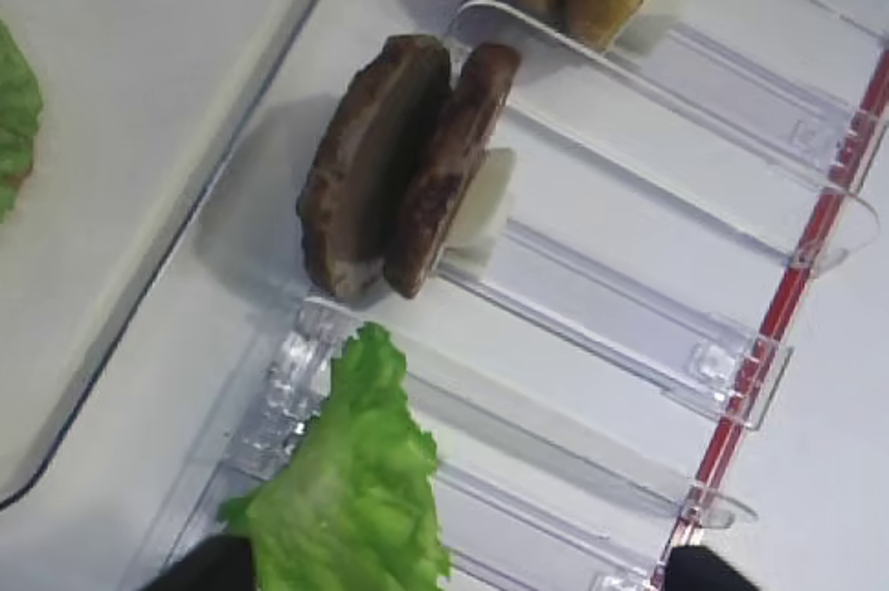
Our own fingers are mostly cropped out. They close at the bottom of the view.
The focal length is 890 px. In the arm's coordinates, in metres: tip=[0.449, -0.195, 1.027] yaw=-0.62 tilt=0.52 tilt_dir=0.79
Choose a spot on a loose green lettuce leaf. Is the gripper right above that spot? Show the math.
Loose green lettuce leaf: at (348, 503)
Going straight down, the gripper lands at: (419, 553)
Offset right in the picture ≈ -0.021 m
Offset up in the picture ≈ 0.014 m
Picture right, in the arm's axes = (cos(yaw), sin(yaw)) = (cos(-0.62), sin(-0.62)) = (0.814, -0.581)
Picture up, in the arm's axes = (-sin(yaw), cos(yaw)) = (0.581, 0.814)
Move = offset right × picture right + offset up × picture up = -0.021 × (0.814, -0.581) + 0.014 × (0.581, 0.814) = (-0.009, 0.024) m
New position = tip + move = (0.449, -0.195) + (-0.009, 0.024) = (0.440, -0.171) m
Distance to move = √((-0.009)² + 0.024²) = 0.026 m
Lined up (within 0.02 m)? 0.026 ≥ 0.02, so no
